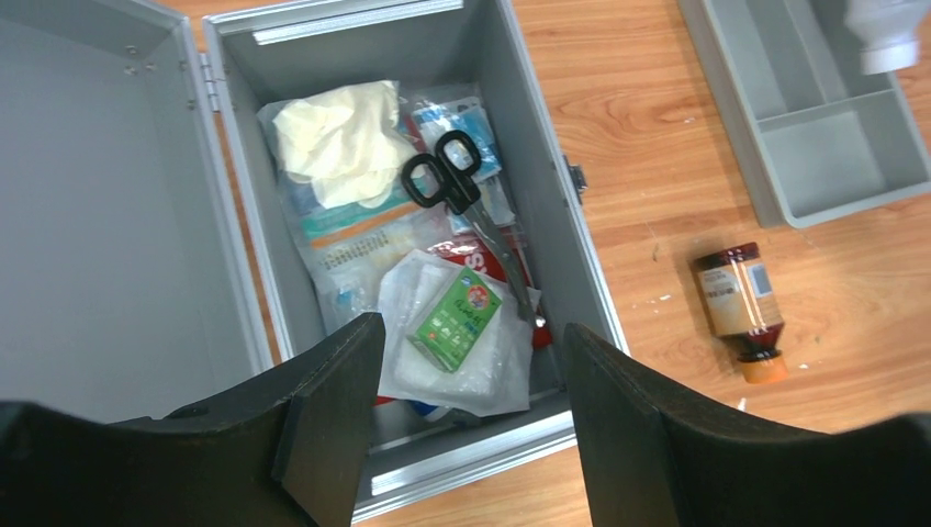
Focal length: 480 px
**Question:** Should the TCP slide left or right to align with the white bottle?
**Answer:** Right.

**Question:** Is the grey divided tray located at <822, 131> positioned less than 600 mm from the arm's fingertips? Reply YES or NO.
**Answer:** YES.

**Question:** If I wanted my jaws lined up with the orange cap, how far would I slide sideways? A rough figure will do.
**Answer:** Right: 205 mm.

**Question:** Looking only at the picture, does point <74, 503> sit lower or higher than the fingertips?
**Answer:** Lower.

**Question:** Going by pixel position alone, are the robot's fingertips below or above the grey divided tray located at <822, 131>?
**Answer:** Below.

